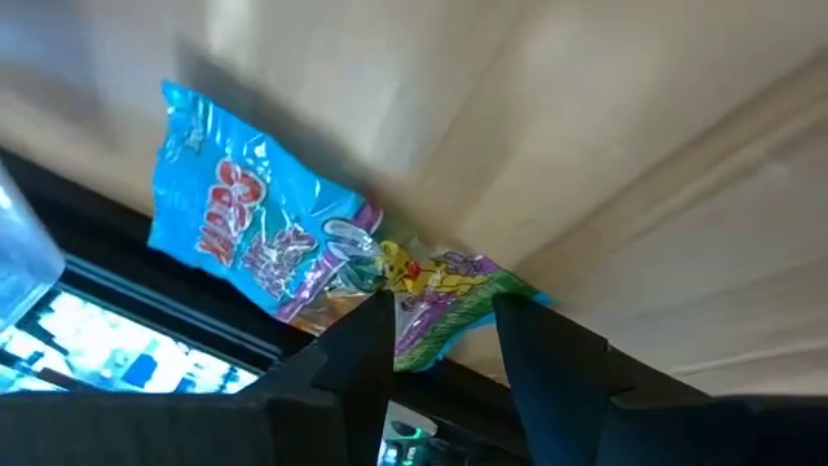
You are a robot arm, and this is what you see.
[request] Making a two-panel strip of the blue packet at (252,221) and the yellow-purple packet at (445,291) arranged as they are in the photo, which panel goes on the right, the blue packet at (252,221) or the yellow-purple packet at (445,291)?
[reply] the yellow-purple packet
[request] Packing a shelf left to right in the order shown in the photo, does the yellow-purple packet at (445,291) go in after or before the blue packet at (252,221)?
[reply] after
